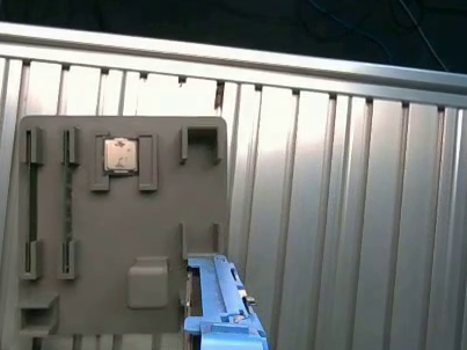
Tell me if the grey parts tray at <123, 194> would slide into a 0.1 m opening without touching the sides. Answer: No.
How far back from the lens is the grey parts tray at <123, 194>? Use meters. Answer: 0.459 m.
